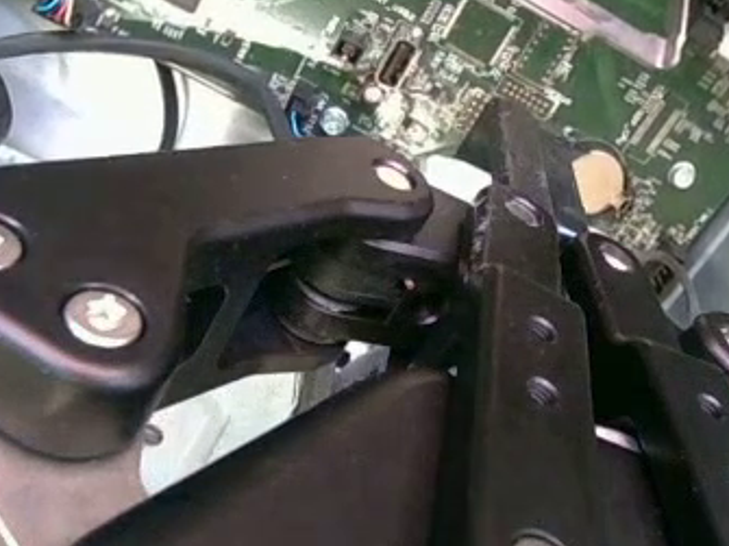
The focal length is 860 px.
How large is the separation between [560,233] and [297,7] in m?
0.126

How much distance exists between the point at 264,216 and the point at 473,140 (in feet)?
0.239

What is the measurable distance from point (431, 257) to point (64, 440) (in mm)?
55

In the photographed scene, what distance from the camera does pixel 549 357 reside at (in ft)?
0.289

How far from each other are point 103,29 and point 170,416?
0.358 ft

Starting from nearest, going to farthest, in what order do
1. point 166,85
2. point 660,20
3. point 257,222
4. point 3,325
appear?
1. point 3,325
2. point 257,222
3. point 660,20
4. point 166,85

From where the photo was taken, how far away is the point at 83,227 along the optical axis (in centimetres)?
8.1

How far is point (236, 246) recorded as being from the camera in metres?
0.093

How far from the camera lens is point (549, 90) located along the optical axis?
0.234 m

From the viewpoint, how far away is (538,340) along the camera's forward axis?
9.0 cm

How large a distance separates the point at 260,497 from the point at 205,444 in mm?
133

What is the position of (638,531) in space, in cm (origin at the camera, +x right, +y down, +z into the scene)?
(2.6, 2.4, 8.1)

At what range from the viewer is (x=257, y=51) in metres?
0.236

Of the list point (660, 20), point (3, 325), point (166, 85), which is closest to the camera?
point (3, 325)

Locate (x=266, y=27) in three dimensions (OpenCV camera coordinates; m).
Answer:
(-0.026, -0.067, 0.232)

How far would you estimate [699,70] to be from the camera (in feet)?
0.744

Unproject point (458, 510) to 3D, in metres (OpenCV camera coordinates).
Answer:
(0.007, 0.018, 0.069)

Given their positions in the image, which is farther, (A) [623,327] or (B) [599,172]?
(B) [599,172]

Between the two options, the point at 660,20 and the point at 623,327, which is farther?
the point at 660,20

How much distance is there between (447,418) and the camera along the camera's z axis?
0.083 meters

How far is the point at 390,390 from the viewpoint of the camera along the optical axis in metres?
0.085

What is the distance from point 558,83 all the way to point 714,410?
15.6cm
